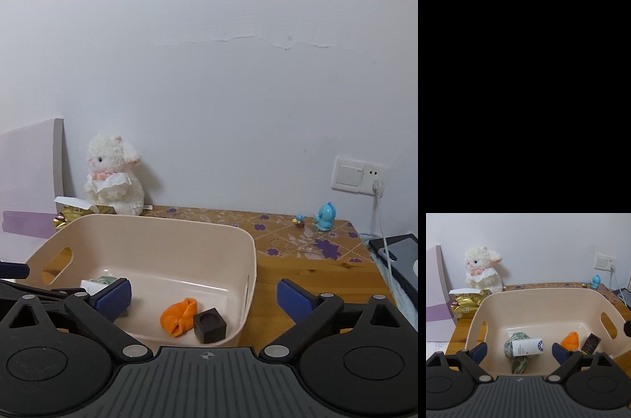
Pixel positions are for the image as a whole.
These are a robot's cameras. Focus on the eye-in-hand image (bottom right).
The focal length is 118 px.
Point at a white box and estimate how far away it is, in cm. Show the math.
Position in the image: (527, 347)
Edges: (512, 348), (542, 345)
Span in pixels = sqrt((542 - 512)^2 + (348 - 345)^2) = 30 px
True span ≈ 5.7 cm
Distance = focal length * true span / span in pixels = 118 * 5.7 / 30 = 22.4 cm
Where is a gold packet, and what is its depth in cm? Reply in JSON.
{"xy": [466, 304], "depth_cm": 36.8}
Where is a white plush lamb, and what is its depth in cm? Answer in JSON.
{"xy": [481, 271], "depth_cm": 39.6}
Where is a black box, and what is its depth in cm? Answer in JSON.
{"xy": [590, 344], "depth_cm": 22.0}
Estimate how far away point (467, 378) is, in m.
0.055
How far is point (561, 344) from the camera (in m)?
0.264
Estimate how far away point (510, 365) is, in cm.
24.5
